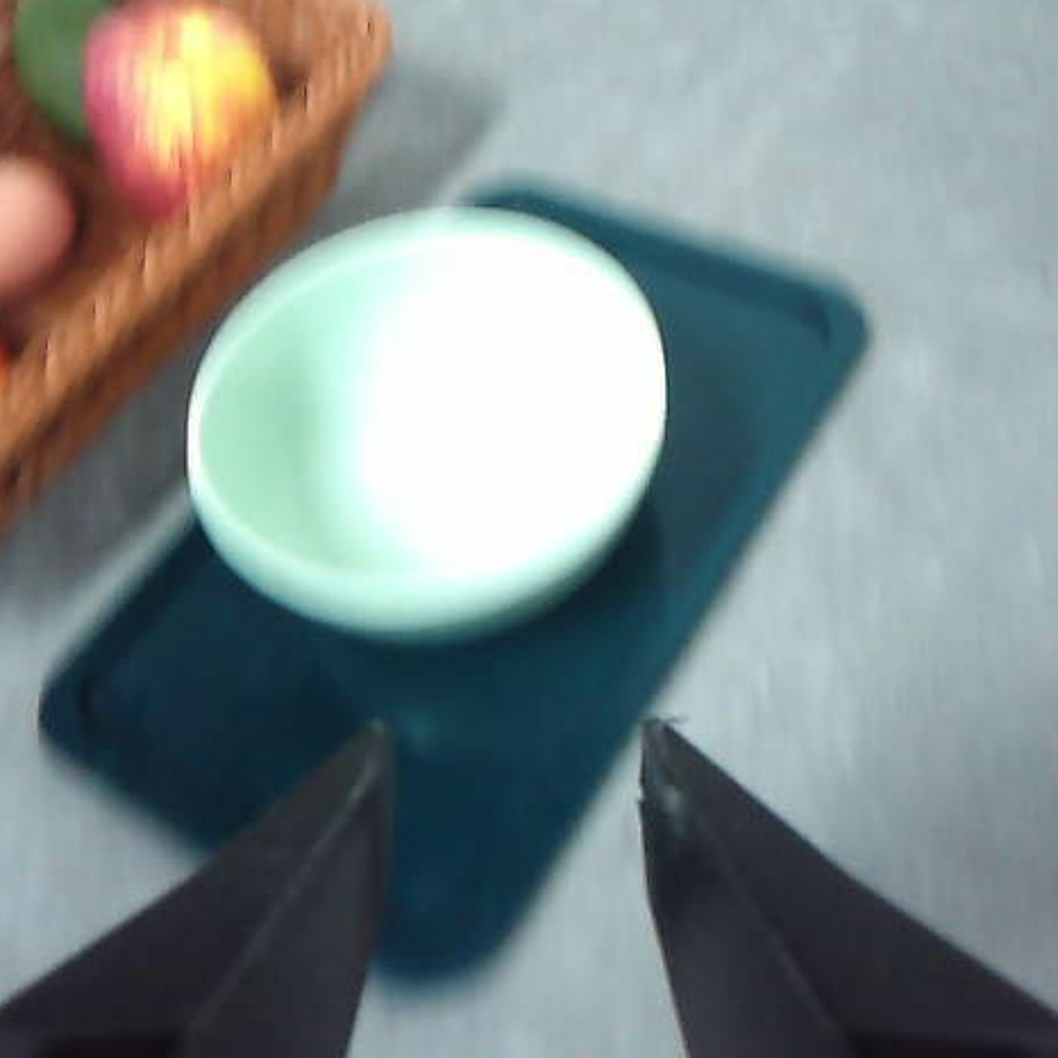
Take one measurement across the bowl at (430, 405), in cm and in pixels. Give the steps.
Real span: about 13.0 cm
Edge pixels: (189, 424), (664, 424)
Span in the image = 664 - 189 = 475 px
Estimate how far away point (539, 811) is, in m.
0.279
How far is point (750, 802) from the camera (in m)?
0.103
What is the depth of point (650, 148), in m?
0.413
